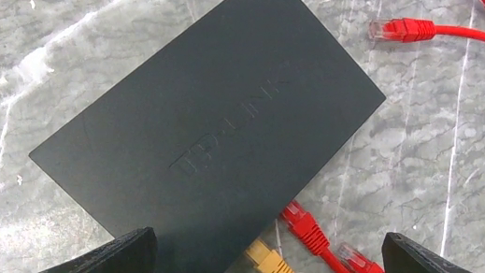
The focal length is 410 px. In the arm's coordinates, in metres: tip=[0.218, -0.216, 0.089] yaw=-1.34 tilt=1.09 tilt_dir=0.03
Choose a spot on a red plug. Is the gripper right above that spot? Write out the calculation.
Red plug: at (363, 267)
Spot straight below the gripper: (234, 243)
Error right in the picture ≈ 0.080 m
Error up in the picture ≈ -0.012 m
Picture right, in the arm's axes = (cos(yaw), sin(yaw)) = (cos(-1.34), sin(-1.34)) = (0.229, -0.973)
Picture up, in the arm's axes = (-sin(yaw), cos(yaw)) = (0.973, 0.229)
Move = error right * picture right + error up * picture up = 0.080 * (0.229, -0.973) + (-0.012) * (0.973, 0.229) = (0.007, -0.081) m
Goal = tip + move = (0.218, -0.216) + (0.007, -0.081) = (0.225, -0.297) m
Distance to move = sqrt(0.007^2 + (-0.081)^2) = 0.081 m
Lined up (within 0.02 m)? 0.081 >= 0.02, so no
